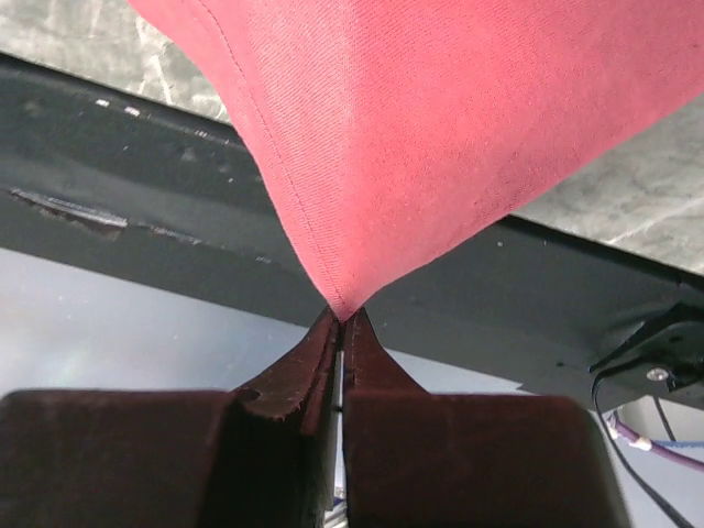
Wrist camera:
Operator: How far back from the surface at (261, 106) is the surface at (239, 197) along the optical axis?
Robot: 5.3 cm
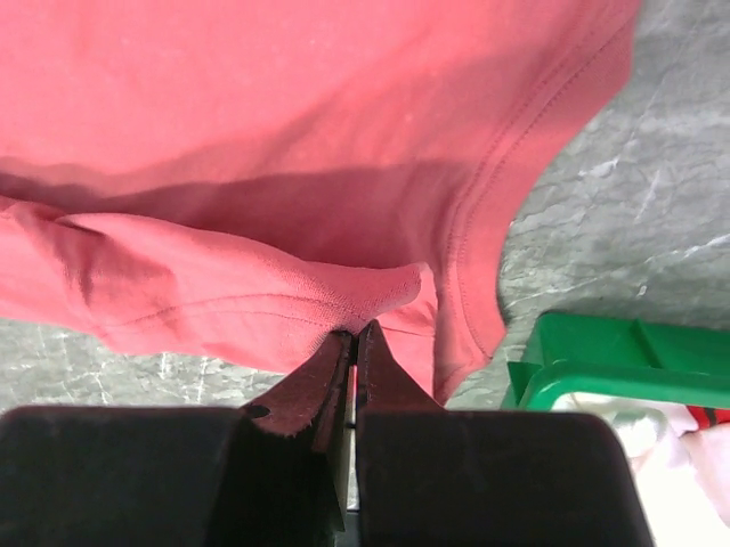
Operator: How far back from the surface at (641, 418) is the surface at (40, 328) along the optical axis?
Robot: 8.8 cm
